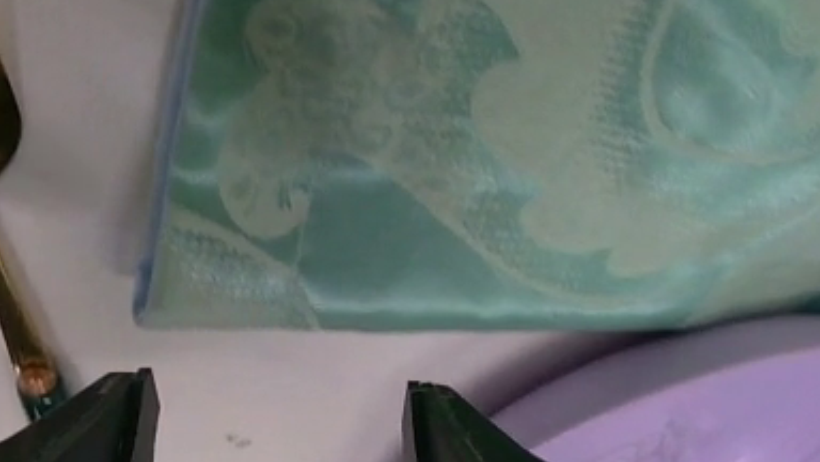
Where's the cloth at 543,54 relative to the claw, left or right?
right

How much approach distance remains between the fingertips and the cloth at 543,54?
roughly 0.039 m

